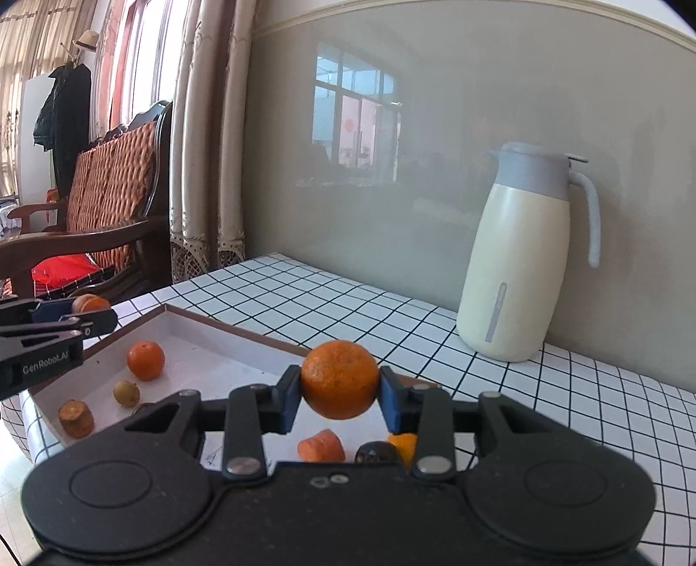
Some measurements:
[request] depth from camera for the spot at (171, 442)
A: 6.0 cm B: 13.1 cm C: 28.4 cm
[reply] A
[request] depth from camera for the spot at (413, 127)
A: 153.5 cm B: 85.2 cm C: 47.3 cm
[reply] C
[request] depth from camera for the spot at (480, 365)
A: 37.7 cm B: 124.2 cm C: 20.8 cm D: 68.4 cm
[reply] A
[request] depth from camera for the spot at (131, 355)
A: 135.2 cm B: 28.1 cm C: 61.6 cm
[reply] B
